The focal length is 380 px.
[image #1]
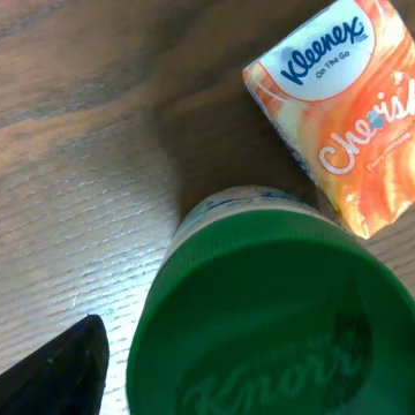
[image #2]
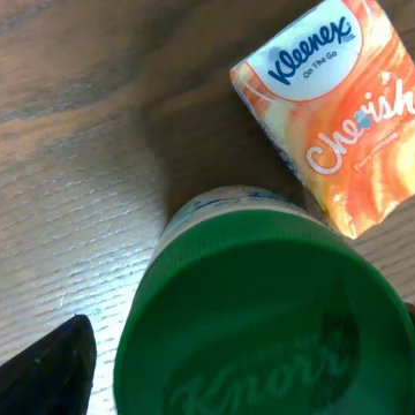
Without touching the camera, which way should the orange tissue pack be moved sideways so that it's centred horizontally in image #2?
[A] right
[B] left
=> [B]
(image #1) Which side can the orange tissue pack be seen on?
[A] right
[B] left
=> [A]
